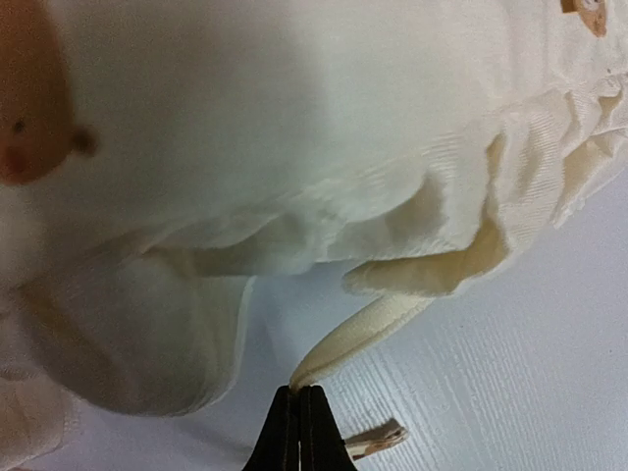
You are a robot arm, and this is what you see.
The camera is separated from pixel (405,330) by 0.162 m.
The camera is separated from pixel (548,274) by 0.174 m.
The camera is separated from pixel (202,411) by 0.144 m.
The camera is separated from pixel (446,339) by 0.161 m.
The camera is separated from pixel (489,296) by 0.168 m.
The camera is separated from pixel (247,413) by 0.146 m.
